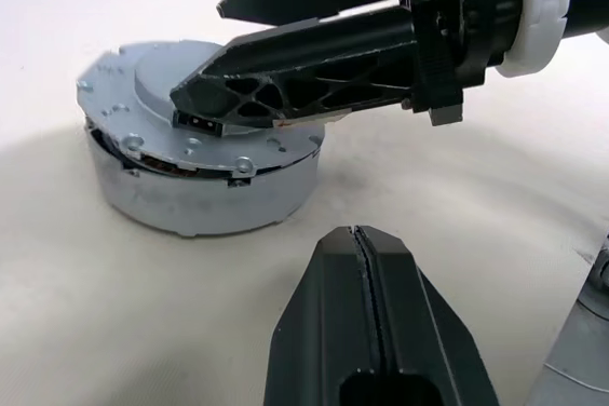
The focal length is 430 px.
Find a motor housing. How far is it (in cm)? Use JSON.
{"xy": [193, 187], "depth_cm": 13.8}
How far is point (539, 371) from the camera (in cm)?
13.6
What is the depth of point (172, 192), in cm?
14.0
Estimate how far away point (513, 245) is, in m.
0.178
